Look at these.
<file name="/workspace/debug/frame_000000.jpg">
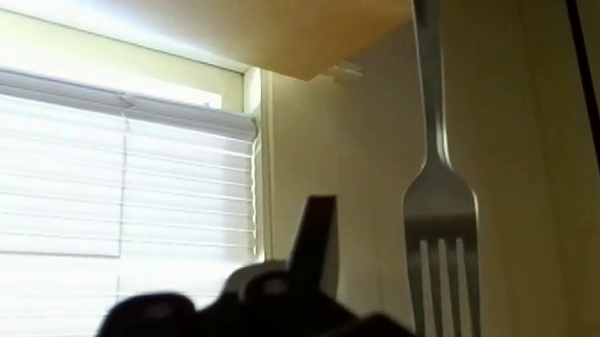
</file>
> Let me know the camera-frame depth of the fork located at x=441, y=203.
22.2 centimetres.
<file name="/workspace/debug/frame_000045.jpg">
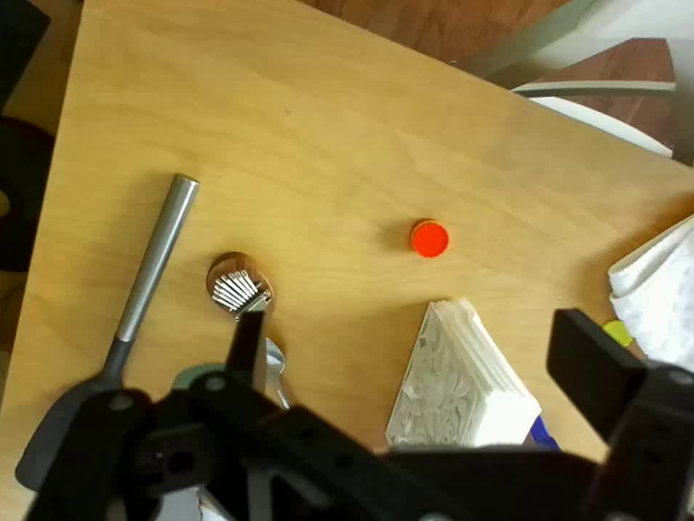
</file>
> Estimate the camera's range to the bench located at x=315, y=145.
45.8 centimetres.
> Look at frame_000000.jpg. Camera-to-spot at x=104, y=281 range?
78.6 centimetres.
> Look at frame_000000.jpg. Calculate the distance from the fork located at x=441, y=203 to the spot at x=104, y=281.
63.2 centimetres.
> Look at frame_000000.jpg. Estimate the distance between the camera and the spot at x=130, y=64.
88.3 centimetres.
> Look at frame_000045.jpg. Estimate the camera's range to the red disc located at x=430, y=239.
48.2 centimetres.
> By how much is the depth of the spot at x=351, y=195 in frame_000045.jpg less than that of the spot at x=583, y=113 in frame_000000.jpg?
74.4 centimetres.
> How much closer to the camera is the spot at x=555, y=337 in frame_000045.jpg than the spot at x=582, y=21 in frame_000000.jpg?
103.7 centimetres.
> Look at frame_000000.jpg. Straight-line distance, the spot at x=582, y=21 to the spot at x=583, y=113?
17.9 centimetres.
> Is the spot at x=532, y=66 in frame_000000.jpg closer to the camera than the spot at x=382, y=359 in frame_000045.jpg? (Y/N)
N.
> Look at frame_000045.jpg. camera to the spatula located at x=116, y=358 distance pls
48.1 centimetres.
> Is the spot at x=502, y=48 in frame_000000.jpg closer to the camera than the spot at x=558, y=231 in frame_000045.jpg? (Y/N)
N.
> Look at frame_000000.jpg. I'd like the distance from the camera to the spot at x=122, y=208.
81.7 centimetres.
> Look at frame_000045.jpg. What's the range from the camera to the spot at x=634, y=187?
48.9 centimetres.
